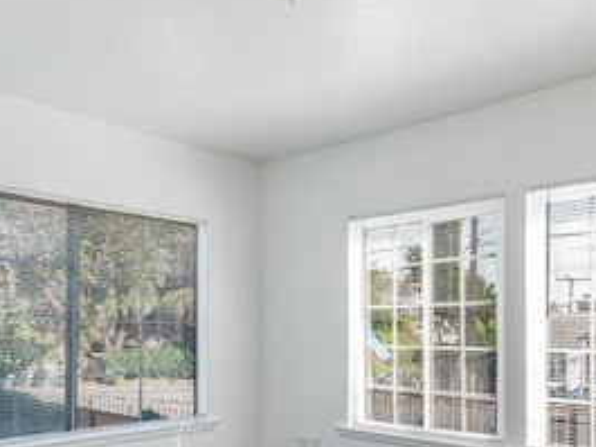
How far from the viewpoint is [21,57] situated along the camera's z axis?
11.3 ft

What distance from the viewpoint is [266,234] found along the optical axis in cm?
519

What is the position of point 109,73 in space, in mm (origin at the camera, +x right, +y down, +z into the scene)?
(-1008, -785, 3579)

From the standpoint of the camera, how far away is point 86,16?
9.79 feet

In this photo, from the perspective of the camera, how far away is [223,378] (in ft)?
15.7

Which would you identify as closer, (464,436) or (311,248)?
(464,436)

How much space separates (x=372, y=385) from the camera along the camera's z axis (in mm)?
4281

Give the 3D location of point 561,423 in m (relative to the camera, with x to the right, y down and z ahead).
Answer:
(1.53, 1.16, 3.18)

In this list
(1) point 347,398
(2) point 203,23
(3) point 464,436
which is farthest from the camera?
(1) point 347,398

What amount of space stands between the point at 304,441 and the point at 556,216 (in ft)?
8.40

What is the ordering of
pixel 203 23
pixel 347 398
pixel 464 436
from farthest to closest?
1. pixel 347 398
2. pixel 464 436
3. pixel 203 23

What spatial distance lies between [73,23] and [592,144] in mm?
2680

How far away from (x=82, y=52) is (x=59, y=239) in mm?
1353

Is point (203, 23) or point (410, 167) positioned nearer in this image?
point (203, 23)

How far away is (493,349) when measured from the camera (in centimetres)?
356

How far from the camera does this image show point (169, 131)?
14.9 feet

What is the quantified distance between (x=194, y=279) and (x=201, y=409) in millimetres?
1033

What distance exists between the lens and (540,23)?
9.19ft

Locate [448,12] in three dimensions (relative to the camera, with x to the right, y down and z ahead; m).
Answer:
(0.68, -0.91, 2.76)

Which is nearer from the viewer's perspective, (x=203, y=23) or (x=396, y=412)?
(x=203, y=23)

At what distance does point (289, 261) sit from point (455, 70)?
218cm

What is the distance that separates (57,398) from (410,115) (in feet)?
9.79

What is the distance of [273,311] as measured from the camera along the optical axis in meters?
5.02
